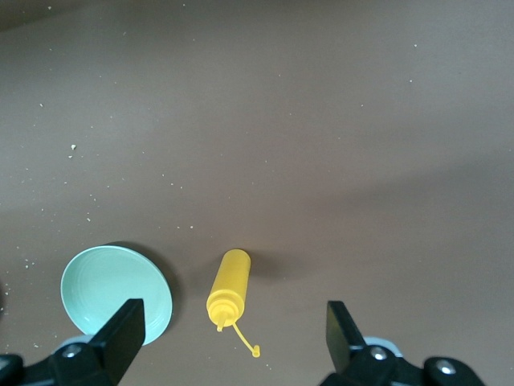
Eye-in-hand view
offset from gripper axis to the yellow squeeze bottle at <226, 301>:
Left by 3 cm / down by 10 cm
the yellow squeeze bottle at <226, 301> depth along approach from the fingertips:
21 cm
